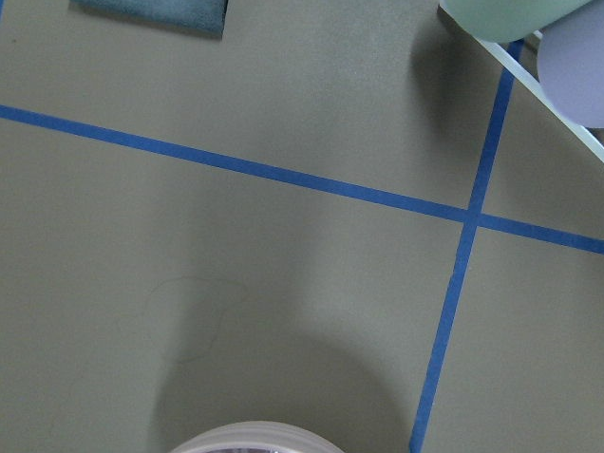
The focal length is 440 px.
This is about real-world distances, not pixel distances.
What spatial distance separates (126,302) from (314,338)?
151 millimetres

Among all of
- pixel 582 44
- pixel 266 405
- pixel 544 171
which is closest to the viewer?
pixel 582 44

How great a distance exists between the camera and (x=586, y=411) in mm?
326

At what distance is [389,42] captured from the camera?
326 millimetres

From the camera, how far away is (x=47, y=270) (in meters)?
0.35

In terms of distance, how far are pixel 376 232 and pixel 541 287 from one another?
0.422 feet

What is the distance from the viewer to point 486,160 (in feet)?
1.06

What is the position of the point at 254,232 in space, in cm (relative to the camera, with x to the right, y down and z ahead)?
(-3.7, 0.4, 33.8)

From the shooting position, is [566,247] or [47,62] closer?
[566,247]

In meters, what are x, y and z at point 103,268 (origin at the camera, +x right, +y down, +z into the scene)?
(-0.156, 0.033, 0.348)

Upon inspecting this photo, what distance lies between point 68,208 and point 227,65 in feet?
0.55

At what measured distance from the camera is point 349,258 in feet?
1.10

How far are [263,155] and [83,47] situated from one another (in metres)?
0.17

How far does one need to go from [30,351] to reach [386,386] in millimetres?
284

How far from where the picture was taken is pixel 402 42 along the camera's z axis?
326 mm

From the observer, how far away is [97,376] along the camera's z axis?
1.152ft

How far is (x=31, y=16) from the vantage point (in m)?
0.34

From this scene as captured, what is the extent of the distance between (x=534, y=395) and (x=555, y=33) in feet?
0.83

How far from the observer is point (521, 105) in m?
0.32

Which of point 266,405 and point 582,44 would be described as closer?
point 582,44

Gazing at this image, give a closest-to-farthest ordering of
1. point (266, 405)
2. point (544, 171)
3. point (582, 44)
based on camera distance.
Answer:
point (582, 44) → point (544, 171) → point (266, 405)

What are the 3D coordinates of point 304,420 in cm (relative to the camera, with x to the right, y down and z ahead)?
(0.2, 15.0, 34.1)

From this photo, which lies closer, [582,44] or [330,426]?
[582,44]
